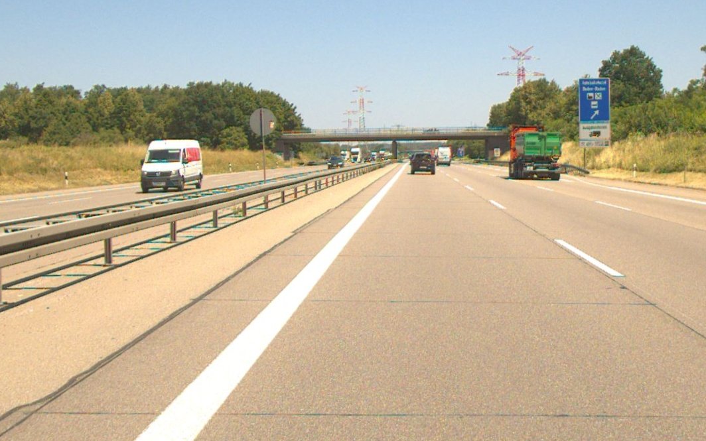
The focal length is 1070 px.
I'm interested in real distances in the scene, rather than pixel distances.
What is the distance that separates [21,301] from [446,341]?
505cm

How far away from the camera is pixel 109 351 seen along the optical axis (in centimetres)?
851

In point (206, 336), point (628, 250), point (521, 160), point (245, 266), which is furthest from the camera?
point (521, 160)

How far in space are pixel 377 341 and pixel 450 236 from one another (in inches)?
444

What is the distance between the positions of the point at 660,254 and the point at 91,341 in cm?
1051

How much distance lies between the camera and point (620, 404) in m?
6.65

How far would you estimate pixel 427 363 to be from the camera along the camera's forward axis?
8031 mm

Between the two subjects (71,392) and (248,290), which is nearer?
(71,392)

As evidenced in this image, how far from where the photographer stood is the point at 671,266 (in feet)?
48.9

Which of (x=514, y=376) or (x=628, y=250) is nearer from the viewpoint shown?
(x=514, y=376)

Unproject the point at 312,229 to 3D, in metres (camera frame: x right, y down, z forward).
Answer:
(-0.80, 0.18, 21.96)

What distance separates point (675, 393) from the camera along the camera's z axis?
694 centimetres

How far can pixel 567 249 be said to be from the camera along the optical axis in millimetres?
17697

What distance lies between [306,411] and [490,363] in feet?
6.19

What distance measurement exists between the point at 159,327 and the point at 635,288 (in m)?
5.76

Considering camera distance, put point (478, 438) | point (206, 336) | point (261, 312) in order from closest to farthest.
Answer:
1. point (478, 438)
2. point (206, 336)
3. point (261, 312)

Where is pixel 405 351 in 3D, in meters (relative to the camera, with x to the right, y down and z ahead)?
(0.42, 0.98, 8.54)

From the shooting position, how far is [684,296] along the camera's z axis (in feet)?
38.2

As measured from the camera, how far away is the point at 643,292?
1215cm

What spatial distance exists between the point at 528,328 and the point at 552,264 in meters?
5.82

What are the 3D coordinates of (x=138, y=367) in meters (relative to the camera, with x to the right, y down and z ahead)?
(-1.53, 1.00, 7.90)

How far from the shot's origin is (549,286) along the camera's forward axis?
12.6 m

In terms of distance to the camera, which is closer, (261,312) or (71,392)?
(71,392)
